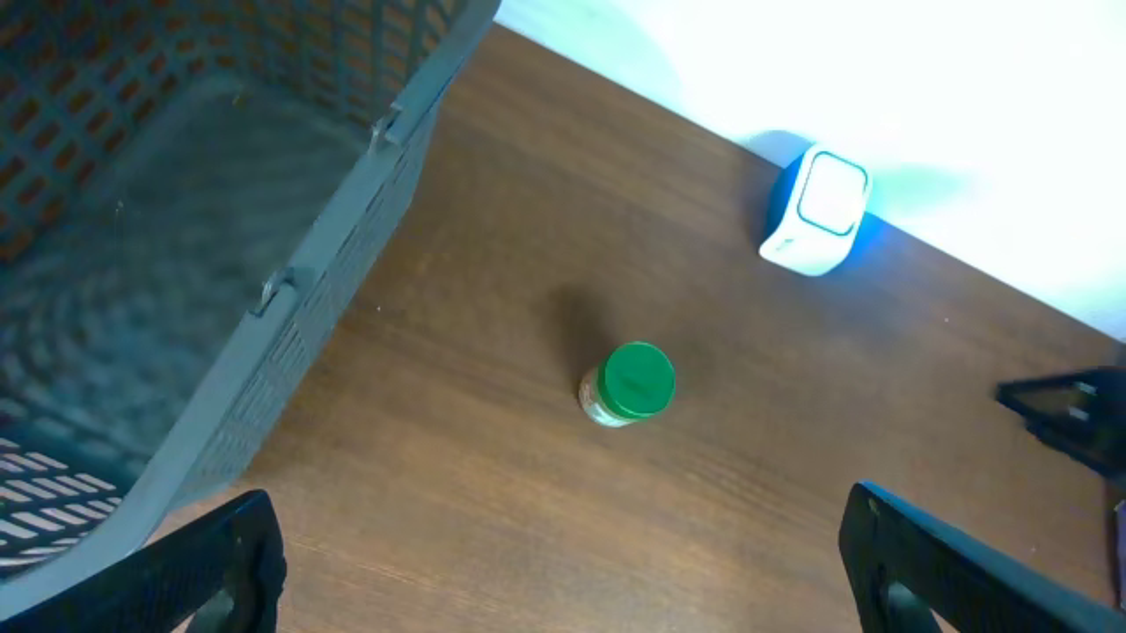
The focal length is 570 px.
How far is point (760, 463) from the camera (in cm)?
60.5
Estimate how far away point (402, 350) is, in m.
0.542
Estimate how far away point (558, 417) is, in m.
0.562
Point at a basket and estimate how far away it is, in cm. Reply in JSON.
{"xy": [217, 122], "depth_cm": 54.6}
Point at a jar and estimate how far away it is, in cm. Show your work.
Location: (627, 387)
Endpoints: (606, 358), (650, 416)
Apparent size = sqrt((650 - 606)**2 + (416 - 358)**2) = 73 px
Actual size ~ 6.2 cm
Distance from the camera = focal length * actual size / apparent size = 570 * 6.2 / 73 = 48.4 cm
